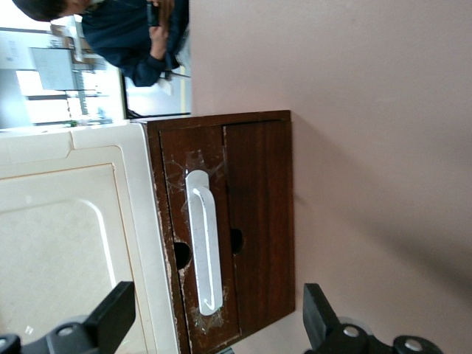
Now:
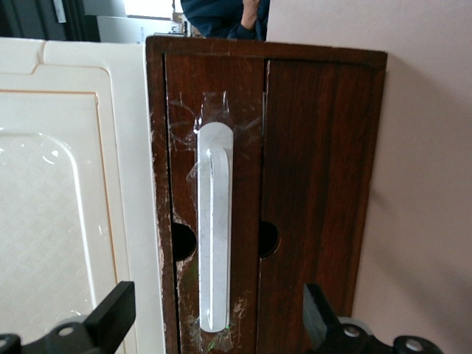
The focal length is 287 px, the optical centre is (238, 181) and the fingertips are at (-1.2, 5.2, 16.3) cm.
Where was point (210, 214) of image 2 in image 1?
[205, 231]
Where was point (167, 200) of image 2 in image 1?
[170, 227]
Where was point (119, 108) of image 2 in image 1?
[129, 171]
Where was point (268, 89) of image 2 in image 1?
[225, 144]
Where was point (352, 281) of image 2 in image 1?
[292, 256]
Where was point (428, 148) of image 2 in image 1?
[322, 168]
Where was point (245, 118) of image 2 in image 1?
[213, 164]
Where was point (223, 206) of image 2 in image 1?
[213, 224]
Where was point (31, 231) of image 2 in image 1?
[69, 273]
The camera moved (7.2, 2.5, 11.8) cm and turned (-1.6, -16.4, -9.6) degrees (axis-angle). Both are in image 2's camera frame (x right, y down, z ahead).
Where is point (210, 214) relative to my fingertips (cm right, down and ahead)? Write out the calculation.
Same point in image 1: (205, 231)
Lens distortion: small
Corrected for the turn = (205, 231) rotated by (1.6, 16.4, 9.6) degrees = (280, 224)
Disparity in x = 280 − 210 = 70 px
Pixels from centre = 280 − 238 = 42 px
Depth = (focal length × move right − pixels from centre × move ahead) / disparity = (287 × 7.2 − 42 × 11.8) / 70 = (2066.4 − 495.6) / 70 = 1570.8 / 70 = 22.4 cm
Right of the camera = (x − centre x) × depth / focal length = (210 − 238) × 22.4 / 287 = -2.2 cm
Down from the camera = (y − centre y) × depth / focal length = (214 − 181) × 22.4 / 287 = 2.6 cm
From the fingertips = (right, down, depth) − fingertips = (-2.2, 2.6, 22.4) − (-1.2, 5.2, 16.3) = (-1.0, -2.6, 6.1) cm
Is that point where the fingertips would close? no
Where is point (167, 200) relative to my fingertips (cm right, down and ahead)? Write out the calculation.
Same point in image 1: (170, 227)
Lens distortion: small
Corrected for the turn = (170, 227) rotated by (1.6, 16.4, 9.6) degrees = (247, 213)
Disparity in x = 247 − 167 = 80 px
Pixels from centre = 247 − 238 = 9 px
Depth = (focal length × move right − pixels from centre × move ahead) / disparity = (287 × 7.2 − 9 × 11.8) / 80 = (2066.4 − 106.2) / 80 = 1960.2 / 80 = 24.5 cm
Right of the camera = (x − centre x) × depth / focal length = (167 − 238) × 24.5 / 287 = -6.1 cm
Down from the camera = (y − centre y) × depth / focal length = (200 − 181) × 24.5 / 287 = 1.6 cm
From the fingertips = (right, down, depth) − fingertips = (-6.1, 1.6, 24.5) − (-1.2, 5.2, 16.3) = (-4.9, -3.6, 8.2) cm
Is that point where the fingertips would close? no
